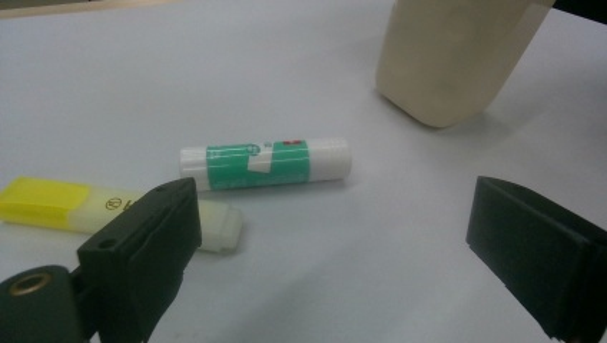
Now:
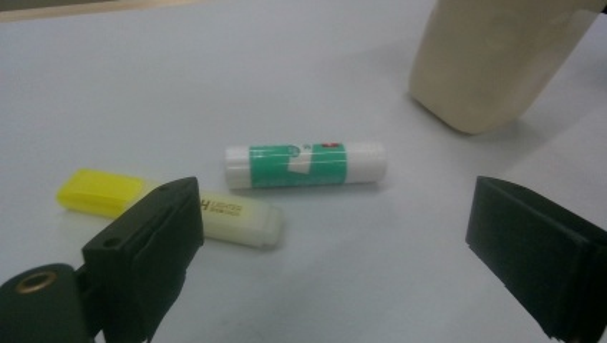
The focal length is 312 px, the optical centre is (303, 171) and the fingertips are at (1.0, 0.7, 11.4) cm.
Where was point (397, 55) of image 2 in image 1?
[363, 51]
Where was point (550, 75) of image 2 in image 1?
[511, 65]
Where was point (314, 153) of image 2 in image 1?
[275, 152]
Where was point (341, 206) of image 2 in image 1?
[306, 205]
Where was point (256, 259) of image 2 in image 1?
[215, 264]
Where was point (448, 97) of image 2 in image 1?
[414, 92]
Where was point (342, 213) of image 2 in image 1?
[307, 213]
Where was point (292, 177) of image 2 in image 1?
[253, 177]
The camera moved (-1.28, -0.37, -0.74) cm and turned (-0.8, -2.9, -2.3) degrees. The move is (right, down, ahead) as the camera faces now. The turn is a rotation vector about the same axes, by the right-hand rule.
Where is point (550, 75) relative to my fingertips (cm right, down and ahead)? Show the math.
In image 1: (511, 65)
Lens distortion: small
Corrected for the turn = (511, 65) rotated by (0.8, 2.9, 2.3) degrees = (540, 65)
Shift in x = 540 - 550 = -10 px
Pixels from centre = 540 - 303 = 237 px
Depth = (focal length × move right - pixels from centre × move ahead) / shift = (312 × (-1.28) - 237 × (-0.74)) / (-10) = (-399.36 - (-175.38)) / (-10) = -223.98 / (-10) = 22.4 cm
Right of the camera ≈ 17.9 cm
Down from the camera ≈ -7.1 cm
Offset = (right, down, depth) - fingertips = (17.9, -7.1, 22.4) - (1.0, 0.7, 11.4) = (16.9, -7.8, 11.0) cm
Between the fingers? no
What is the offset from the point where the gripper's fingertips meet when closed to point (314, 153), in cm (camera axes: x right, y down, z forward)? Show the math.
In image 1: (275, 152)
Lens distortion: small
Corrected for the turn = (275, 152) rotated by (0.8, 2.9, 2.3) degrees = (292, 147)
Shift in x = 292 - 314 = -22 px
Pixels from centre = 292 - 303 = -11 px
Depth = (focal length × move right - pixels from centre × move ahead) / shift = (312 × (-1.28) - (-11) × (-0.74)) / (-22) = (-399.36 - 8.14) / (-22) = -407.5 / (-22) = 18.5 cm
Right of the camera = (x - centre x) × depth / focal length = (314 - 303) × 18.5 / 312 = 0.7 cm
Down from the camera = (y - centre y) × depth / focal length = (153 - 171) × 18.5 / 312 = -1.1 cm
Offset = (right, down, depth) - fingertips = (0.7, -1.1, 18.5) - (1.0, 0.7, 11.4) = (-0.3, -1.8, 7.1) cm
Between the fingers? no
